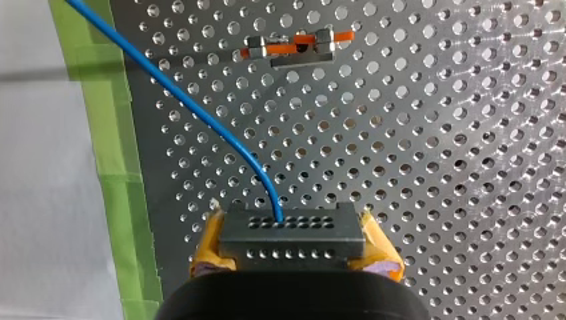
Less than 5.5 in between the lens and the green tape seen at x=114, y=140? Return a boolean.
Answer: False
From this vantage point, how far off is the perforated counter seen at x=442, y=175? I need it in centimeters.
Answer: I'd estimate 31.4 cm.
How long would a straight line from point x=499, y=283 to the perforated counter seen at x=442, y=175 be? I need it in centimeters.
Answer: I'd say 10.7 cm.
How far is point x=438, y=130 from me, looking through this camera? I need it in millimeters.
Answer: I'd say 304 mm.
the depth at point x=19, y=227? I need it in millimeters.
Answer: It's roughly 395 mm from the lens.
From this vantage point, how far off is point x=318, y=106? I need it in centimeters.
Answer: Depth: 31.1 cm.
